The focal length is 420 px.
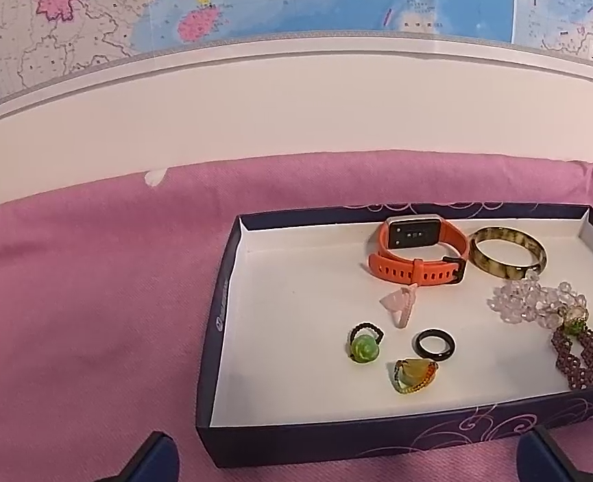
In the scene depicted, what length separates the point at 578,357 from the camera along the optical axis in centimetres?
19.9

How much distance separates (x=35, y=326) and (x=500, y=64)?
452mm

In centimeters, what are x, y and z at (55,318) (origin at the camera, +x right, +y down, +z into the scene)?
(-18.4, 5.0, 27.9)

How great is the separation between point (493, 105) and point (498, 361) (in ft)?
0.860

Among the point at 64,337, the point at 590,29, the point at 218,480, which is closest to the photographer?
the point at 218,480

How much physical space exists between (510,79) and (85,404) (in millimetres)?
427

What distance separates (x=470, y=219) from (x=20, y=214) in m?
0.445

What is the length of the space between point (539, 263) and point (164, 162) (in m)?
0.340

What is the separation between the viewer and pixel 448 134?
37.6 centimetres

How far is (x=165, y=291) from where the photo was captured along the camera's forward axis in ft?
0.962

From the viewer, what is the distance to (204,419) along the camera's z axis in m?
0.161

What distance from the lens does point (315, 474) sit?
0.533 ft

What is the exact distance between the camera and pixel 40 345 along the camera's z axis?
25.3 centimetres

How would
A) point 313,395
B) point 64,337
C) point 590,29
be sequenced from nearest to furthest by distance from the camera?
point 313,395
point 64,337
point 590,29

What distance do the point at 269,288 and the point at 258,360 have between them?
2.53 inches

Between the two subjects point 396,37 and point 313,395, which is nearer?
point 313,395

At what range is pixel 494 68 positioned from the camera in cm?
34.2

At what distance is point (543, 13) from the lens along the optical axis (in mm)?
308

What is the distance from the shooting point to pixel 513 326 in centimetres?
22.8

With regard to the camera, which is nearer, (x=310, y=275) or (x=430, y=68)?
(x=310, y=275)

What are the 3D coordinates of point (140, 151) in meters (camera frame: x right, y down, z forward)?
(-0.154, -0.091, 0.391)

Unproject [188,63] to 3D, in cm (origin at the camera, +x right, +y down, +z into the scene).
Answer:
(-10.0, -16.3, 35.1)
